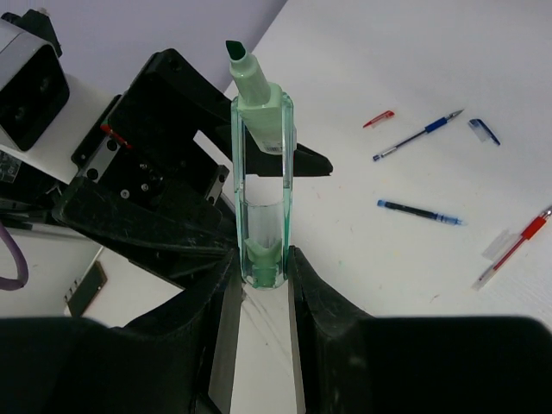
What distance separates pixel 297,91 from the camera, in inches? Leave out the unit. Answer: 25.2
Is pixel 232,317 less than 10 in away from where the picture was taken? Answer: yes
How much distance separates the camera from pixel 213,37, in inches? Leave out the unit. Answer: 27.4
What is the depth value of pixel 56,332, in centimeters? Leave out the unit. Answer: 3.3
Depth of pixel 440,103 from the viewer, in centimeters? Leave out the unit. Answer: 48.8
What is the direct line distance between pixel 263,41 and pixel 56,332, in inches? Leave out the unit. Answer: 30.6
